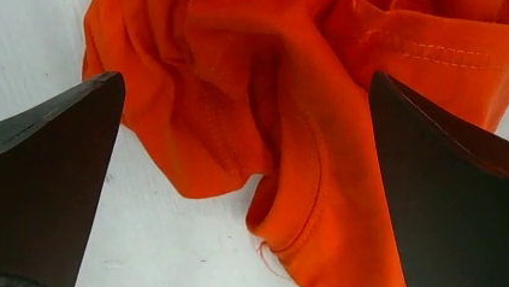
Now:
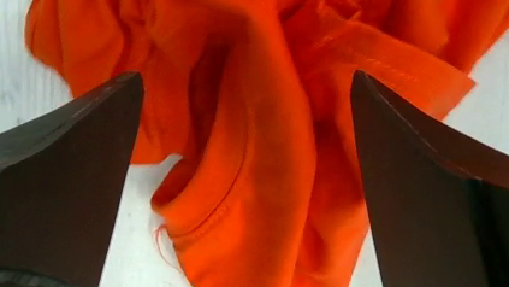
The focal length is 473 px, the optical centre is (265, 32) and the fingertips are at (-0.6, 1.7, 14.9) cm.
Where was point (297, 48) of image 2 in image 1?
[344, 48]
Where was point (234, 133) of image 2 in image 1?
[303, 144]
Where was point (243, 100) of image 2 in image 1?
[302, 111]
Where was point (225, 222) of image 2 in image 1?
[320, 230]
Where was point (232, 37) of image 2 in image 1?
[276, 51]
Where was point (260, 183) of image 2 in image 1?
[344, 188]
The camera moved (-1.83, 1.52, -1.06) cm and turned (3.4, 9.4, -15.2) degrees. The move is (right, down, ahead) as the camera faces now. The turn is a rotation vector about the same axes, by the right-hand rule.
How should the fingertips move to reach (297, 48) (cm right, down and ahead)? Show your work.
In image 1: (344, 48)
Lens distortion: small
Corrected for the turn = (344, 48) rotated by (-3.4, -9.4, 15.2) degrees = (256, 85)
Shift in x = 256 - 297 = -41 px
Pixels from centre = 256 - 265 = -9 px
Depth = (focal length · move right - pixels from centre · move ahead) / shift = (473 · (-1.83) - (-9) · (-1.06)) / (-41) = (-865.59 - 9.54) / (-41) = -875.13 / (-41) = 21.3 cm
Right of the camera = (x - centre x) · depth / focal length = (297 - 265) · 21.3 / 473 = 1.4 cm
Down from the camera = (y - centre y) · depth / focal length = (48 - 32) · 21.3 / 473 = 0.7 cm
From the fingertips = (right, down, depth) - fingertips = (1.4, 0.7, 21.3) - (-0.6, 1.7, 14.9) = (2.0, -1.0, 6.4) cm
Between the fingers? no
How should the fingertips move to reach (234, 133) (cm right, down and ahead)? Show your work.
In image 1: (303, 144)
Lens distortion: small
Corrected for the turn = (303, 144) rotated by (-3.4, -9.4, 15.2) degrees = (191, 170)
Shift in x = 191 - 234 = -43 px
Pixels from centre = 191 - 265 = -74 px
Depth = (focal length · move right - pixels from centre · move ahead) / shift = (473 · (-1.83) - (-74) · (-1.06)) / (-43) = (-865.59 - 78.44) / (-43) = -944.03 / (-43) = 22.0 cm
Right of the camera = (x - centre x) · depth / focal length = (234 - 265) · 22.0 / 473 = -1.4 cm
Down from the camera = (y - centre y) · depth / focal length = (133 - 32) · 22.0 / 473 = 4.7 cm
From the fingertips = (right, down, depth) - fingertips = (-1.4, 4.7, 22.0) - (-0.6, 1.7, 14.9) = (-0.8, 3.0, 7.1) cm
Between the fingers? no
